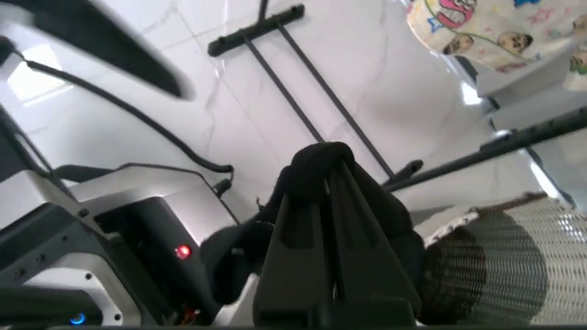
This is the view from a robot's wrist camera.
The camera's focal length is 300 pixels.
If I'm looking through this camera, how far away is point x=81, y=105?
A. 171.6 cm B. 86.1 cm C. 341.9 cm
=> B
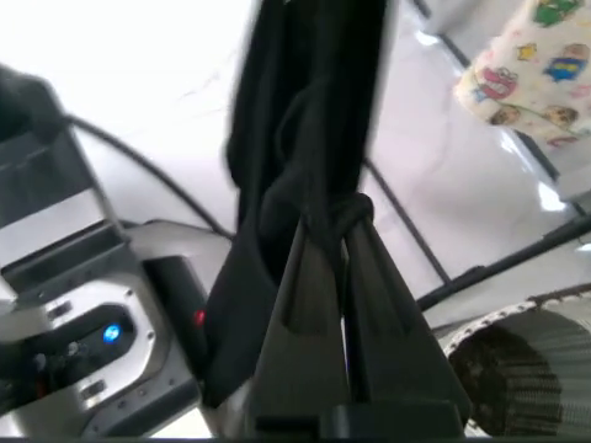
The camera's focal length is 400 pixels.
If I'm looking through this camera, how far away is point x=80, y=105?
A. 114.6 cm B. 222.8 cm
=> A
